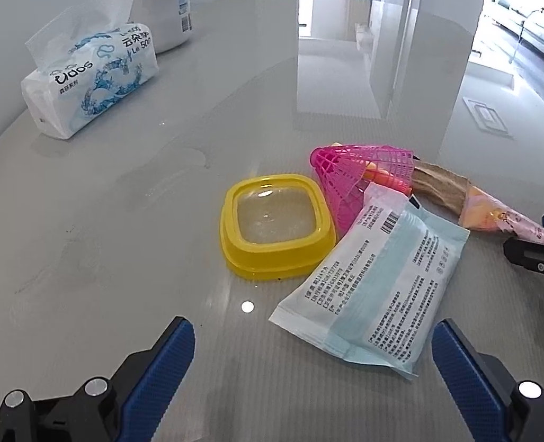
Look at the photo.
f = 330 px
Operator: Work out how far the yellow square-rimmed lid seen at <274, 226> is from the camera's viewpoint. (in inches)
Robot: Approximately 7.8 in.
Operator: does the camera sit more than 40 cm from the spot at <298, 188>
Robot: No
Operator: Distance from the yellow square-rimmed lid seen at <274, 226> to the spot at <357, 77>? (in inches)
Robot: roughly 10.6 in
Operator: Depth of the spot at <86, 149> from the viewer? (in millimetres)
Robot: Somewhere near 291 mm.
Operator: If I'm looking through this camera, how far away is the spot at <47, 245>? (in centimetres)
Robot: 20.9 cm or so.
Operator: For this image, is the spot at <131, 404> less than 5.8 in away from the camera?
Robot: Yes
